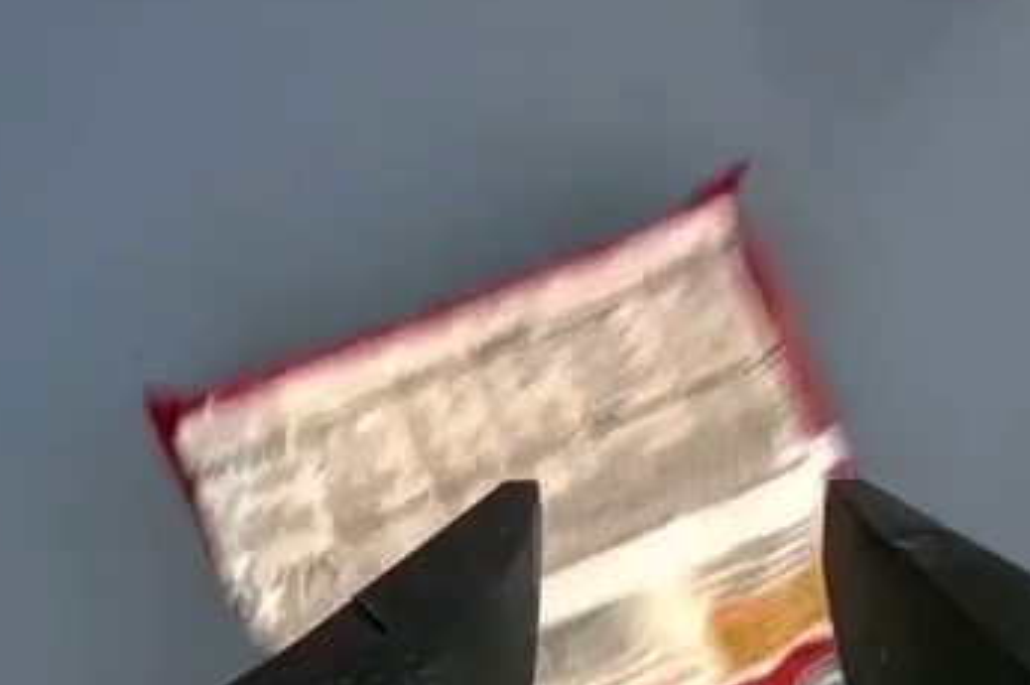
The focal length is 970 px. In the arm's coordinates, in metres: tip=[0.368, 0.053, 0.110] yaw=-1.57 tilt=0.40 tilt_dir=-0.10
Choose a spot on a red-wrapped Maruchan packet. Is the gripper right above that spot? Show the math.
Red-wrapped Maruchan packet: pixel (608, 376)
Going straight down, the gripper lands at: (645, 473)
Offset right in the picture ≈ -0.008 m
Offset up in the picture ≈ 0.019 m
Picture right, in the arm's axes = (cos(yaw), sin(yaw)) = (cos(-1.57), sin(-1.57)) = (0.001, -1.000)
Picture up, in the arm's axes = (-sin(yaw), cos(yaw)) = (1.000, 0.001)
Move = offset right × picture right + offset up × picture up = -0.008 × (0.001, -1.000) + 0.019 × (1.000, 0.001) = (0.019, 0.008) m
Target = tip + move = (0.368, 0.053) + (0.019, 0.008) = (0.387, 0.061) m
Distance to move = √(0.019² + 0.008²) = 0.021 m
Lined up (within 0.02 m)? 0.021 ≥ 0.02, so no
